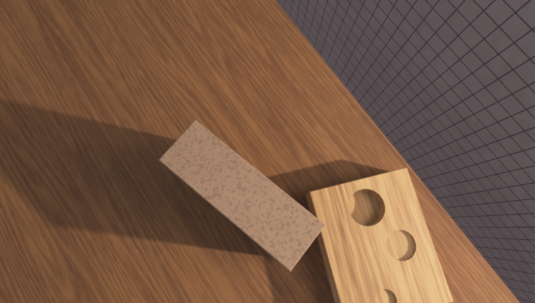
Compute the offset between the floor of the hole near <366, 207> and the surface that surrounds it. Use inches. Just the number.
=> 0.6
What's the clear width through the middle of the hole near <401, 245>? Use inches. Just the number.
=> 1.2
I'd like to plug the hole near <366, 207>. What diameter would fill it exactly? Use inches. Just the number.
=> 1.5
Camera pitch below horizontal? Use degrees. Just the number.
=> 77
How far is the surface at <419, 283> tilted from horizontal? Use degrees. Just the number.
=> 0
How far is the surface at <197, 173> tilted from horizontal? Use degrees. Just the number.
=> 0
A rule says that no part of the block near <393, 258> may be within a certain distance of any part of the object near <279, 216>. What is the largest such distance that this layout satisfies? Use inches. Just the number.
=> 0.3
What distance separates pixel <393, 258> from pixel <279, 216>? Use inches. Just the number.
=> 5.7
